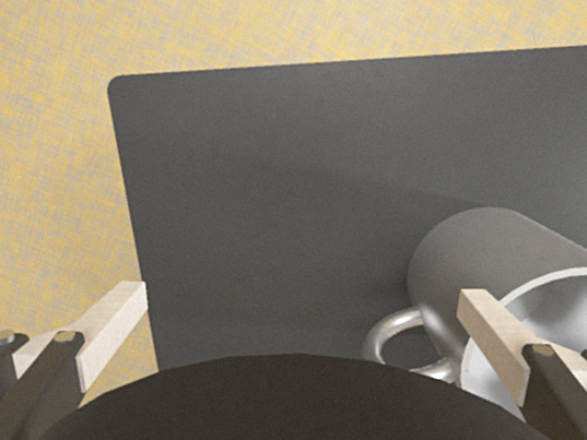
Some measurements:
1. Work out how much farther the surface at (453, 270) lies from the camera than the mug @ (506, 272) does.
2.8 centimeters.
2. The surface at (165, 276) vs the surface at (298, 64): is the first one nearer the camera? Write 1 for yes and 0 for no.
0
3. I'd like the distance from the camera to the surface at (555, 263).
15.9 centimeters.
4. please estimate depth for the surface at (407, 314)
22.7 centimeters.
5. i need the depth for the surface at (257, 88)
21.5 centimeters.
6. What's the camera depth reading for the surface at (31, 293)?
25.0 centimeters.
